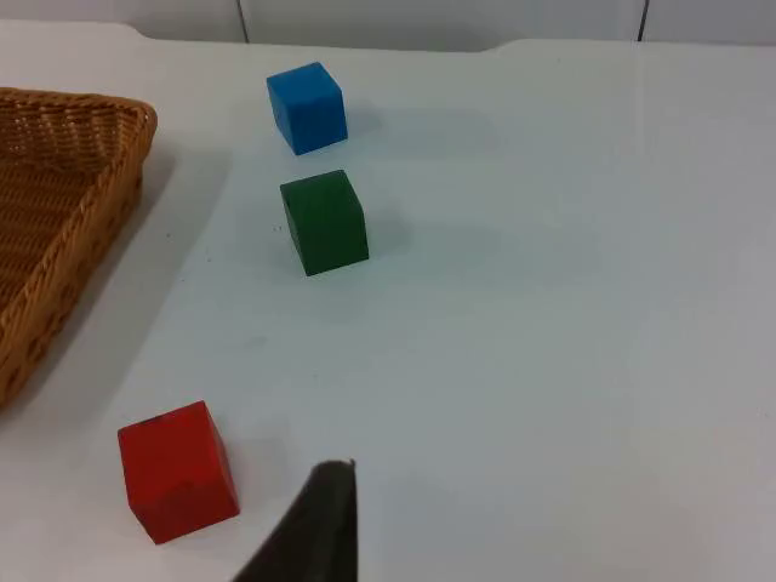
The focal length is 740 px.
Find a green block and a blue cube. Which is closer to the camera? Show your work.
Green block: pixel (324, 212), depth ≈ 51.0 cm
Blue cube: pixel (306, 97), depth ≈ 59.9 cm
Depths: 51.0 < 59.9
Answer: green block
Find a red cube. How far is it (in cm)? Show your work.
Location: (182, 494)
Endpoints: (156, 417), (194, 528)
Apparent size = √((194 − 156)² + (528 − 417)²) = 117 px
True size ≈ 6.5 cm
Distance from the camera = focal length × true size ÷ apparent size = 740 × 6.5 ÷ 117 = 41.1 cm
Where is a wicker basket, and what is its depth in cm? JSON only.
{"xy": [74, 150], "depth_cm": 61.4}
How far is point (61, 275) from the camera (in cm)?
48.4
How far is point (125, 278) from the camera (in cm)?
55.0
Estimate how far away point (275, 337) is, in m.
0.50
